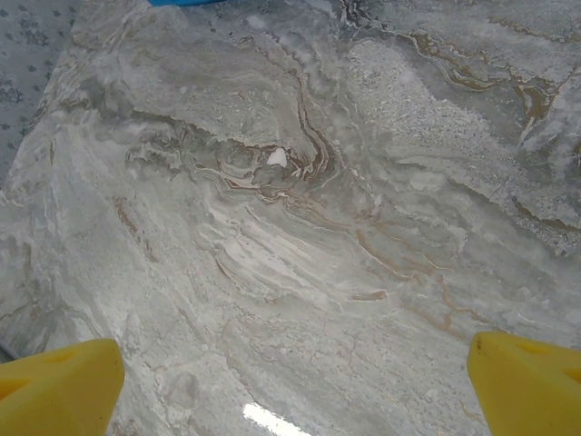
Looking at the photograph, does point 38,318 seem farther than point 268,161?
Yes

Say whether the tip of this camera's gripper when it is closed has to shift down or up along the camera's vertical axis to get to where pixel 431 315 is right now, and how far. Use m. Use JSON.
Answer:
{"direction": "down", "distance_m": 0.028}

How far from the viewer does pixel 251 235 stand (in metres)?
0.314

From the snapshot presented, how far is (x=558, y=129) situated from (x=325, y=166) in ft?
0.528

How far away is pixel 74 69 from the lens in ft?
1.885

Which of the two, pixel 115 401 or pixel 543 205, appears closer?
pixel 115 401

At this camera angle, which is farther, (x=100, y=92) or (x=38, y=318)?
(x=100, y=92)

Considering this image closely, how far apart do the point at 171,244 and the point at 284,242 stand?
132 millimetres

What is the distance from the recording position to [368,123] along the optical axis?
0.952 ft

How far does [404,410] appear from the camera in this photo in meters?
0.221

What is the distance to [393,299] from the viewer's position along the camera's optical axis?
0.243 m

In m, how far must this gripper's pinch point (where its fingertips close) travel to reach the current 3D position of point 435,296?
0.167

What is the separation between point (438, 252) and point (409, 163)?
0.231ft

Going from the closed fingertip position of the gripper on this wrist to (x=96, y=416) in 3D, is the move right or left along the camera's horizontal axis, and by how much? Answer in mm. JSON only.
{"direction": "left", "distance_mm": 47}

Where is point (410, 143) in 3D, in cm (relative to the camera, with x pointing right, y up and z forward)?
(9.0, 5.7, 26.8)

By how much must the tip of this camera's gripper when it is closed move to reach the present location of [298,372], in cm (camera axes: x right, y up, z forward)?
(0.4, -7.8, 16.7)

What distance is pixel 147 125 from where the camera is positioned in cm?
43.4

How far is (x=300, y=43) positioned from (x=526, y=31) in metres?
0.193

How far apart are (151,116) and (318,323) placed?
0.330m

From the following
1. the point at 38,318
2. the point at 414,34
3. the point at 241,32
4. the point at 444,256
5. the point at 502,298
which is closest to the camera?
the point at 502,298

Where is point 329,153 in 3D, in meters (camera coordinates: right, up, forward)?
(0.032, 0.055, 0.300)

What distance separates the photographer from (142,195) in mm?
401

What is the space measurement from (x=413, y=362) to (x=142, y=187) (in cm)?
33.2

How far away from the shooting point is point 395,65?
292 millimetres

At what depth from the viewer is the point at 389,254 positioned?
0.252m

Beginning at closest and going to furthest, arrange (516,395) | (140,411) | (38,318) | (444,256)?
(516,395), (444,256), (140,411), (38,318)

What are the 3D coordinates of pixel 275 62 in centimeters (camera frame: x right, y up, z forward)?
(-1.7, 15.9, 36.0)
